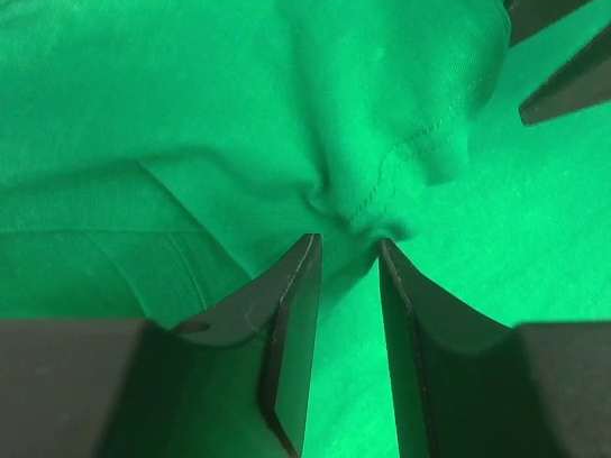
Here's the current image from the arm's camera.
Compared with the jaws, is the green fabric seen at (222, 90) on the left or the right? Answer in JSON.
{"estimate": "left"}
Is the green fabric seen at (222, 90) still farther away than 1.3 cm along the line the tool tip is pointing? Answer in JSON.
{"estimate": true}
